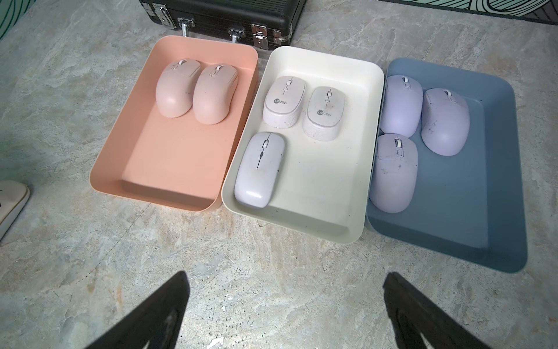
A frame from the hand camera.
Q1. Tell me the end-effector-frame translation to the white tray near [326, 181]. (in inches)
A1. The hand-frame displacement from the fingertips to the white tray near [326, 181] is 2.6 inches right, 2.3 inches down and 8.0 inches forward.

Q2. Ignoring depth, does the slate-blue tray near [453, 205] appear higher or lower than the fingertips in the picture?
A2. In the picture, the slate-blue tray near [453, 205] appears higher than the fingertips.

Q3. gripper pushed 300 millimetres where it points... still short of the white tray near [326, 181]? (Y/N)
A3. N

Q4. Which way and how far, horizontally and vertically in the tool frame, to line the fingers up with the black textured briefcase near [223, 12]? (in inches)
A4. To center the black textured briefcase near [223, 12] on the tool axis, the gripper moves 4.1 inches left and 6.7 inches up.

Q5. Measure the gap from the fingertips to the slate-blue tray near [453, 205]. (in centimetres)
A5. 31.6 centimetres from the fingertips.

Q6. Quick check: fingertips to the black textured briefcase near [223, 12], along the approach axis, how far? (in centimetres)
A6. About 36.0 centimetres, forward only.

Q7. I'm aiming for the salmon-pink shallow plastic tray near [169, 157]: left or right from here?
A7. The salmon-pink shallow plastic tray near [169, 157]? left.

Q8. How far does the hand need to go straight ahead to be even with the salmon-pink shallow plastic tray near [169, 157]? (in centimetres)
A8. About 23.6 centimetres, forward only.

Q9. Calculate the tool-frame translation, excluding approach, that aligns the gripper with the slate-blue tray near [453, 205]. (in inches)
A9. To center the slate-blue tray near [453, 205] on the tool axis, the gripper moves 9.8 inches right and 3.1 inches down.

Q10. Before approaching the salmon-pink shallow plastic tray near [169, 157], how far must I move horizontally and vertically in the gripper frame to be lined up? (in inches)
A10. The sideways and vertical offset from the gripper's axis to the salmon-pink shallow plastic tray near [169, 157] is 7.4 inches left and 1.4 inches down.

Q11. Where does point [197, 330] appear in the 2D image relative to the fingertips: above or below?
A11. In the 2D image, point [197, 330] is below the fingertips.

